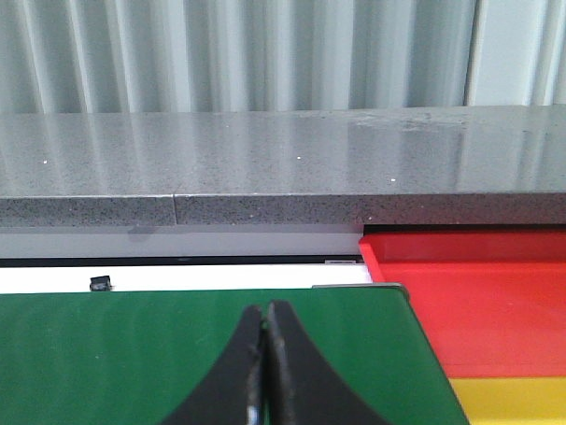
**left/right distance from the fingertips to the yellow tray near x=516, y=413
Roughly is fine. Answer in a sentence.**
The lateral offset of the yellow tray near x=516, y=413 from the gripper fingertips is 17 cm right.

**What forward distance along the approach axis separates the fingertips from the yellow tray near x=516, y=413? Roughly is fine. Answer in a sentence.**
The forward distance from the fingertips along the tool axis to the yellow tray near x=516, y=413 is 16 cm.

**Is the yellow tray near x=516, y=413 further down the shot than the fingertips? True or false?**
True.

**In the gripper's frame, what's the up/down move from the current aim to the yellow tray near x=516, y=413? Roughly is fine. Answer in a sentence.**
In the tool frame, the up-or-down offset from the tool line to the yellow tray near x=516, y=413 is 18 cm down.

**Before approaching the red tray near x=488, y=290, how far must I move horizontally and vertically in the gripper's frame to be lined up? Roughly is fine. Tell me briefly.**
It's 23 cm right and 18 cm down.

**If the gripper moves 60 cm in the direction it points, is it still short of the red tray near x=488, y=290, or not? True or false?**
False

